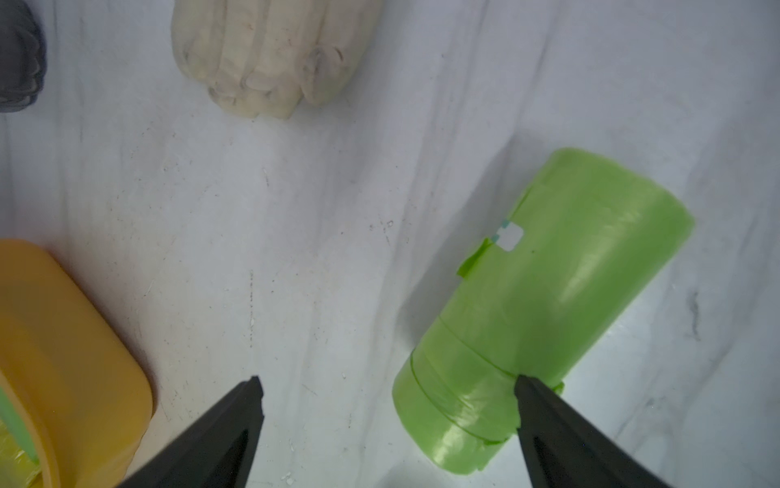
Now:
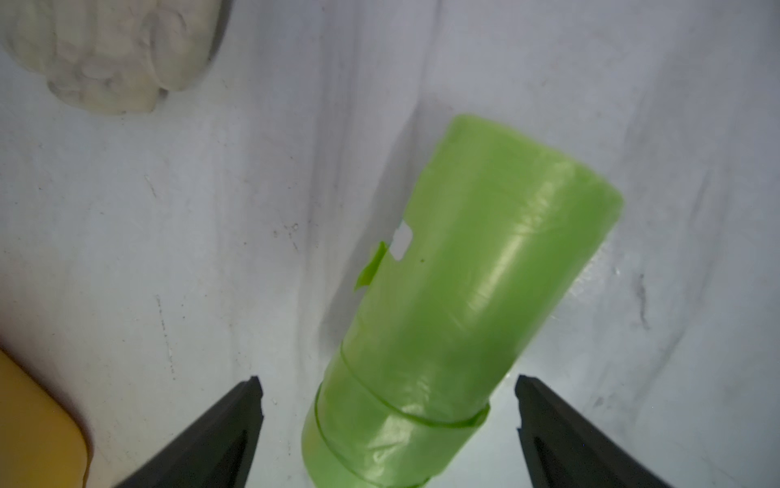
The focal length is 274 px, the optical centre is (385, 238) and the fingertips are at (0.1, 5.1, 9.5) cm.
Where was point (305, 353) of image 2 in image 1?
[380, 334]
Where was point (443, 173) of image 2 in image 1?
[552, 188]
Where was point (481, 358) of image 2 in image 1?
[571, 333]
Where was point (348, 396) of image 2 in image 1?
[451, 353]
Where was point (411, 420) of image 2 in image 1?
[508, 378]
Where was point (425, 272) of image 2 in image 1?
[531, 261]
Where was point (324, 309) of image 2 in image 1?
[405, 296]
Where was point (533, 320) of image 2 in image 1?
[613, 309]
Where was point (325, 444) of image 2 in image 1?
[424, 394]
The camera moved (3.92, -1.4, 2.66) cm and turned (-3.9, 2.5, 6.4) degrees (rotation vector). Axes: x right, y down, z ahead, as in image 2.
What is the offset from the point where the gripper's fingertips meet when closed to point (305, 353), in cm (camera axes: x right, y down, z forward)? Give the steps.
Match in image 1: (380, 334)
Lens distortion: small
Corrected for the turn = (380, 334) rotated by (3.9, -2.5, -6.4) degrees = (378, 314)
Parallax in x = 378 − 305 = 73 px
Pixels from centre = 378 − 385 = -7 px
Depth = (focal length × move right − pixels from centre × move ahead) ÷ parallax = (274 × 3.92 − (-7) × 2.66) ÷ 73 = (1074.08 − (-18.62)) ÷ 73 = 1092.7 ÷ 73 = 15.0 cm
Right of the camera ≈ -4.3 cm
Down from the camera ≈ 5.9 cm
From the fingertips = (right, down, depth) − fingertips = (-4.3, 5.9, 15.0) − (0.1, 5.1, 9.5) = (-4.4, 0.8, 5.5) cm
Between the fingers? no
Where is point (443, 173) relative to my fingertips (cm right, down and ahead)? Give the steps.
Match in image 1: (552, 188)
Lens distortion: small
Corrected for the turn = (552, 188) rotated by (3.9, -2.5, -6.4) degrees = (531, 152)
Parallax in x = 531 − 443 = 88 px
Pixels from centre = 531 − 385 = 146 px
Depth = (focal length × move right − pixels from centre × move ahead) ÷ parallax = (274 × 3.92 − 146 × 2.66) ÷ 88 = (1074.08 − 388.36) ÷ 88 = 685.72 ÷ 88 = 7.8 cm
Right of the camera = (x − centre x) × depth ÷ focal length = (443 − 385) × 7.8 ÷ 274 = 1.7 cm
Down from the camera = (y − centre y) × depth ÷ focal length = (173 − 238) × 7.8 ÷ 274 = -1.9 cm
From the fingertips = (right, down, depth) − fingertips = (1.7, -1.9, 7.8) − (0.1, 5.1, 9.5) = (1.6, -7.0, -1.7) cm
Between the fingers? no
